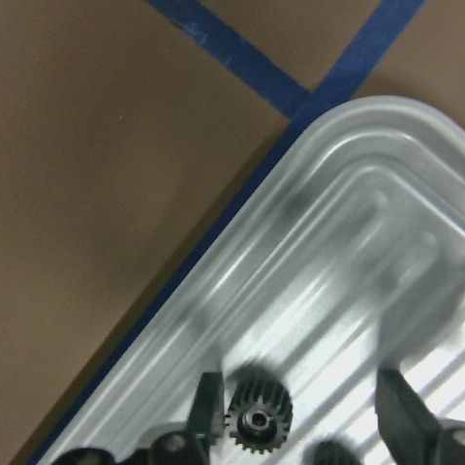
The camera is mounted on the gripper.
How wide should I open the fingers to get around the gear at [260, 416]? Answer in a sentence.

The gear at [260, 416] is approximately 2.0 cm in width.

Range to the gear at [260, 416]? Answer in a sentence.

The camera is separated from the gear at [260, 416] by 14.7 cm.

